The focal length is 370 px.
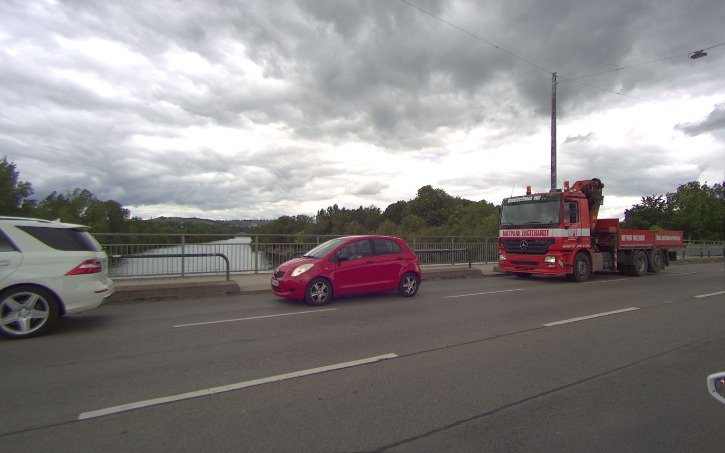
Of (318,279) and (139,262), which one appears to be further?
(139,262)

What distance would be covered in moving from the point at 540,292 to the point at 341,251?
498cm

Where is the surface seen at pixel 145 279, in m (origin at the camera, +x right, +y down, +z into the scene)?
(-6.04, 1.33, 10.23)

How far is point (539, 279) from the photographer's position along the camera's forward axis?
39.9 feet

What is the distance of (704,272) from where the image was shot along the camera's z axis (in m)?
14.0

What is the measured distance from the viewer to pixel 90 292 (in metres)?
5.89

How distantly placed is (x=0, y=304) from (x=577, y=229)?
14.4m

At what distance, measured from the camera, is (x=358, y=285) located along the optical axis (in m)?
8.53

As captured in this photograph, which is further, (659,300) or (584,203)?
(584,203)

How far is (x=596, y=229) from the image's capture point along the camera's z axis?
14.0m

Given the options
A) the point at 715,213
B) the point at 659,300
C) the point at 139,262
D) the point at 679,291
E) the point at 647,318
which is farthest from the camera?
the point at 715,213

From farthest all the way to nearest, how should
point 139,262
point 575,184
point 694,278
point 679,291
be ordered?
point 575,184 → point 694,278 → point 139,262 → point 679,291

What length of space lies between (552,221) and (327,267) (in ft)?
26.4

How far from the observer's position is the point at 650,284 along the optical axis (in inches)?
411

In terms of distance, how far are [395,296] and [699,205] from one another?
3589 inches

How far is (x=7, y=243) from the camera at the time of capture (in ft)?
17.9

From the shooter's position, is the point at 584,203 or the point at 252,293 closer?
the point at 252,293

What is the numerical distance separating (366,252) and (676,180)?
9656 cm

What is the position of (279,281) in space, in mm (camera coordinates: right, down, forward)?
(-1831, 1073, 7993)

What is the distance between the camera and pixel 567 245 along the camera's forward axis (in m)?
12.4

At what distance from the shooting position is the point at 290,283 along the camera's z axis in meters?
7.85

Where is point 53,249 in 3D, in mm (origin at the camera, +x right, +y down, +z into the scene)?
(-4764, 302, 5679)

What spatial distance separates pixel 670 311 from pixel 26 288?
421 inches
